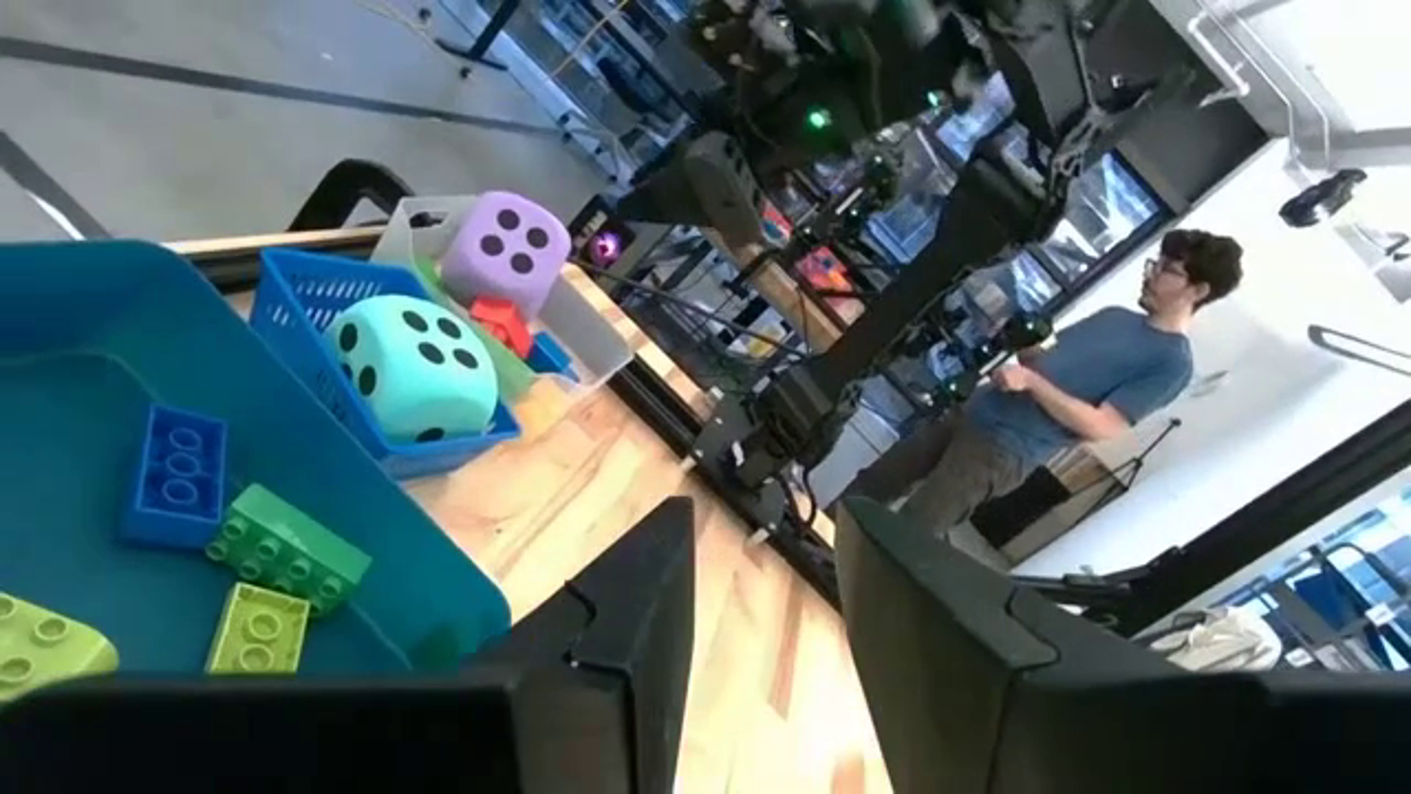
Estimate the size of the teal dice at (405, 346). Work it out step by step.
Real span ~ 9.3 cm
Endpoints: (373, 297), (462, 434)
Span in pixels = sqrt((462 - 373)**2 + (434 - 297)**2) = 163 px
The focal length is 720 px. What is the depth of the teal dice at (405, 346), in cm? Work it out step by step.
Depth = focal length * real span / span in pixels = 720 * 9.3 / 163 = 41.1 cm
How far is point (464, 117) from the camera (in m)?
3.468
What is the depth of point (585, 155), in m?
4.523
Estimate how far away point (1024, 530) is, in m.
4.565
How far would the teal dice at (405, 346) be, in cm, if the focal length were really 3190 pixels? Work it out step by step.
Depth = focal length * real span / span in pixels = 3190 * 9.3 / 163 = 182.0 cm
